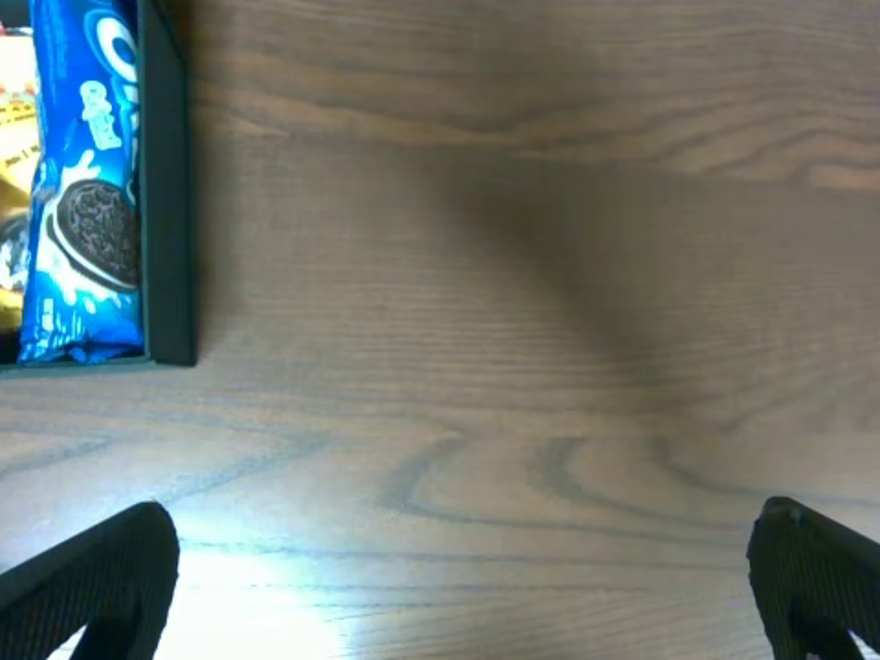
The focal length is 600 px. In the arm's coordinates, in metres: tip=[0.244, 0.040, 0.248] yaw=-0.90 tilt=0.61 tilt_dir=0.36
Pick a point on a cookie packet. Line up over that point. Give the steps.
Cookie packet: pixel (83, 294)
Spot straight below the gripper: (366, 451)
Error right in the image ≈ -0.119 m
Error up in the image ≈ 0.067 m
Image right, in the arm's axes = (cos(yaw), sin(yaw)) = (cos(-0.90), sin(-0.90)) = (0.622, -0.783)
Image up, in the arm's axes = (-sin(yaw), cos(yaw)) = (0.783, 0.622)
Move = error right × image right + error up × image up = -0.119 × (0.622, -0.783) + 0.067 × (0.783, 0.622) = (-0.022, 0.135) m
New position = tip + move = (0.244, 0.040) + (-0.022, 0.135) = (0.222, 0.175) m
Length of the move = √((-0.022)² + 0.135²) = 0.137 m
Lined up before the move (within 0.02 m)? 0.137 ≥ 0.02, so no
